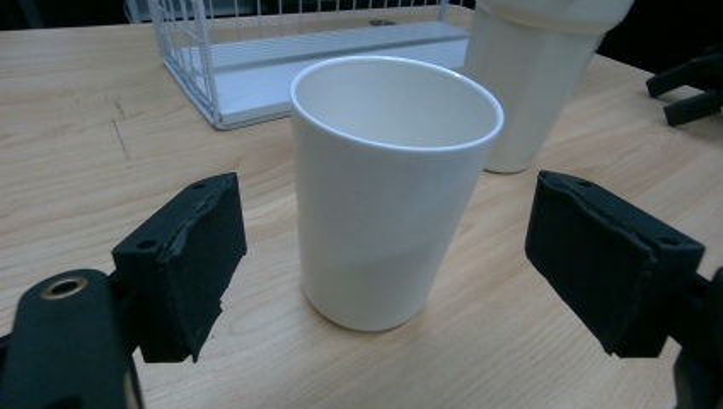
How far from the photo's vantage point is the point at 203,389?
5.80 inches

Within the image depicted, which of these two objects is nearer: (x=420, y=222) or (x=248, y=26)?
(x=420, y=222)

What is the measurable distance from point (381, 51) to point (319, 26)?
14.8cm

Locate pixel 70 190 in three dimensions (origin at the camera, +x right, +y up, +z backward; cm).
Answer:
(-17.8, 0.9, -22.5)

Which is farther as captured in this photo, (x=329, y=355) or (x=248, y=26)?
(x=248, y=26)

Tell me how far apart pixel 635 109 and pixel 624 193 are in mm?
201

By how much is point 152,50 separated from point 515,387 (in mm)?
458

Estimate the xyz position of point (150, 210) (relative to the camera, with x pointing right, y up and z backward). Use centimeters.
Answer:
(-12.5, -0.3, -21.9)

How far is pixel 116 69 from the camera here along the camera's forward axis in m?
0.36

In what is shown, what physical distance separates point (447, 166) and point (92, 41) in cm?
46.7

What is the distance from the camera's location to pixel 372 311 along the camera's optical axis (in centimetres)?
16.2

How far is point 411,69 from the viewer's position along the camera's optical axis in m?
0.15

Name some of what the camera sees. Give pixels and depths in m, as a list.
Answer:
- lidded cup (536,77): 0.228 m

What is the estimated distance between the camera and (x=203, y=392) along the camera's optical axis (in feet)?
0.48

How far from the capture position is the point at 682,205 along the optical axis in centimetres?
28.5

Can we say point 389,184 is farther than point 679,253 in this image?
Yes

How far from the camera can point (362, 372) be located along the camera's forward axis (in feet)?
0.52

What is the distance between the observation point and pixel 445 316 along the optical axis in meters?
0.19
